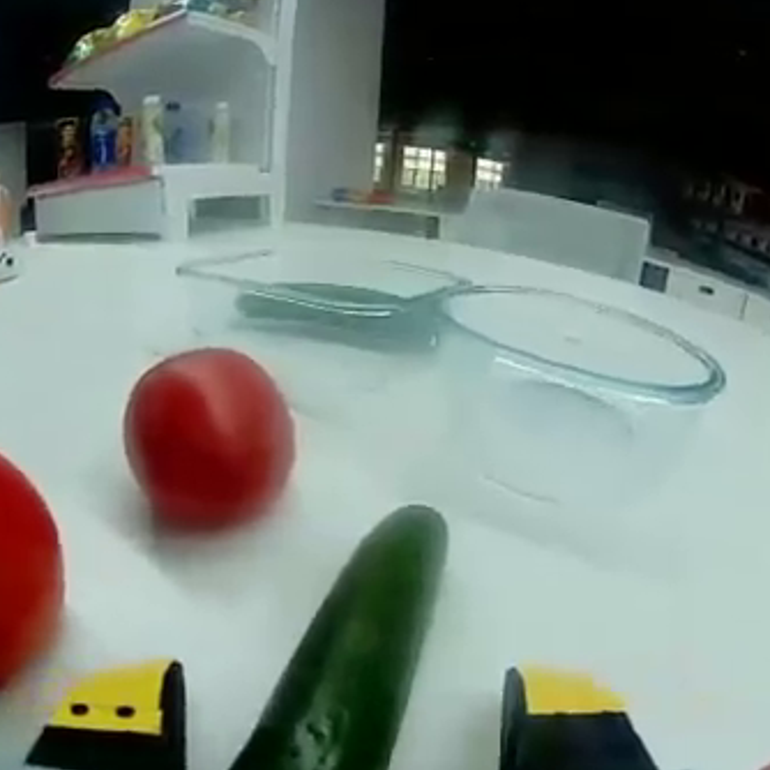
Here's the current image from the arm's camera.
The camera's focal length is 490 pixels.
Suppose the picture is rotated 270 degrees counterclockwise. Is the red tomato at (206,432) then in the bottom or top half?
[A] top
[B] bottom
[A] top

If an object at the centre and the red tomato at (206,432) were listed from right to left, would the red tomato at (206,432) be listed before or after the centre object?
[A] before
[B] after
[B] after

